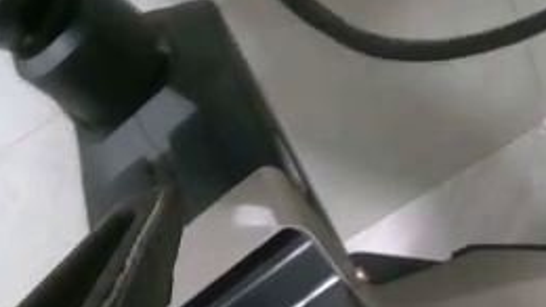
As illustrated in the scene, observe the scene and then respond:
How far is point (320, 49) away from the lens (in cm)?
74.4

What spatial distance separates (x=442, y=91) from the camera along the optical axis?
811 mm

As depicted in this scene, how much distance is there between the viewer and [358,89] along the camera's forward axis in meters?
0.785

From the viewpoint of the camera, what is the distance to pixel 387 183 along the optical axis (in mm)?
894

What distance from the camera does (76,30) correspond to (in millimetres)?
400

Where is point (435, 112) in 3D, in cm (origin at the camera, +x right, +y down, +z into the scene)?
(19.9, -5.0, 83.1)

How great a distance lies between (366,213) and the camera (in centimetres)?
92.0

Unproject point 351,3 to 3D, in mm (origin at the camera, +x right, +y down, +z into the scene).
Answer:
(82, -152, 715)

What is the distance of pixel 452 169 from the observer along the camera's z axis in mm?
899

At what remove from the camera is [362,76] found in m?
0.775

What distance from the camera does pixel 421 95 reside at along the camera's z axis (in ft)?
2.654

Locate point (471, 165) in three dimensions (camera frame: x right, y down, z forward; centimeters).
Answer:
(26.6, 1.4, 90.0)
